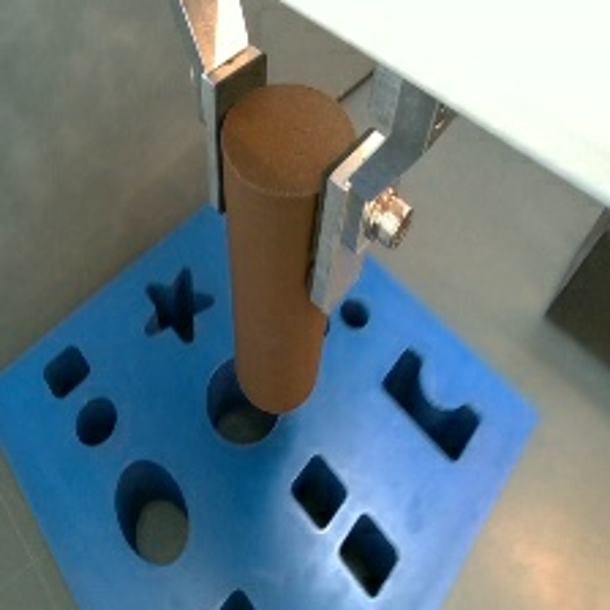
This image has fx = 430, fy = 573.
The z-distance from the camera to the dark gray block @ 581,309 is thirty-one centimetres.
